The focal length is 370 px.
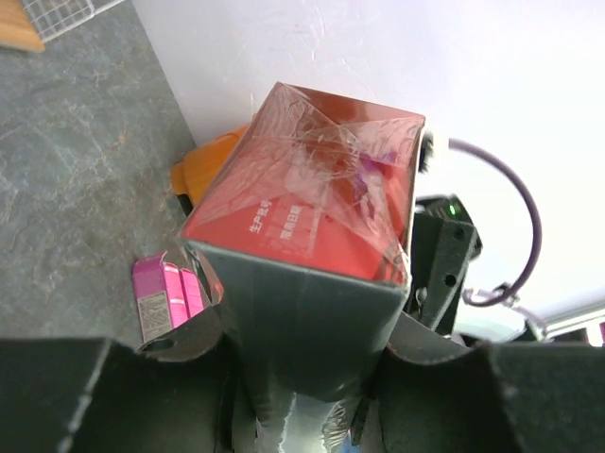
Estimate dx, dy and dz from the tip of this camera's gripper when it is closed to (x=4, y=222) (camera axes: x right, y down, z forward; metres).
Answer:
(-0.237, -0.023, 0.139)

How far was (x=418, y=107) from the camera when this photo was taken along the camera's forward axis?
2.511 ft

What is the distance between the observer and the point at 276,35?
741 mm

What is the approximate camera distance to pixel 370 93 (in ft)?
2.506

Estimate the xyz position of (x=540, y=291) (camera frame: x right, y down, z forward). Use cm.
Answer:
(55.2, 15.1, 87.2)

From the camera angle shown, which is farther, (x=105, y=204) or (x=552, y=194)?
(x=552, y=194)

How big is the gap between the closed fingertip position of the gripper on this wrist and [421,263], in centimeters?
14.1

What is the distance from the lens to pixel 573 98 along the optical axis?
0.734 metres

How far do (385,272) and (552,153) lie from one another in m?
0.877

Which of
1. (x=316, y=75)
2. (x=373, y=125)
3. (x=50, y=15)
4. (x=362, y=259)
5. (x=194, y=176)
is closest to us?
(x=362, y=259)

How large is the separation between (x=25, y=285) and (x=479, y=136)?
794 mm

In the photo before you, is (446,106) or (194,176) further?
(446,106)

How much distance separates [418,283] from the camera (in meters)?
0.264

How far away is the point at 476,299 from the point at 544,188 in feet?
1.566

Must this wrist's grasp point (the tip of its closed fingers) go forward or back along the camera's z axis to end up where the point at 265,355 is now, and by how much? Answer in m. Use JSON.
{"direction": "back", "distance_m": 0.067}

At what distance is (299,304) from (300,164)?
3.4 centimetres

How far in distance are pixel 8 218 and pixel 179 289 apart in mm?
181

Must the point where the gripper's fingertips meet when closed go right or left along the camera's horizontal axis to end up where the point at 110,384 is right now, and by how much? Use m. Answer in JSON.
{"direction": "left", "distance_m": 0.016}

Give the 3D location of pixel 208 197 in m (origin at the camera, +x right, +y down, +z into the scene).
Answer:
(-0.021, -0.006, 0.079)

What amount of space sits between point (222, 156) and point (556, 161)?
0.688m

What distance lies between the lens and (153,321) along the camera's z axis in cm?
39.7

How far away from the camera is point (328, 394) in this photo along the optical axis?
0.092 m

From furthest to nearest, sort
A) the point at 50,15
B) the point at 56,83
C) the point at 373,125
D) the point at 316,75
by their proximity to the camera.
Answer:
1. the point at 316,75
2. the point at 56,83
3. the point at 50,15
4. the point at 373,125

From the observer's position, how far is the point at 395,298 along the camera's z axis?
6.8 cm

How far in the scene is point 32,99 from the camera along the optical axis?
1.190 ft

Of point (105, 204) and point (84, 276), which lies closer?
point (84, 276)

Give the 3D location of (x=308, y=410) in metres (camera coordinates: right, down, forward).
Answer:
(0.000, 0.049, 0.099)
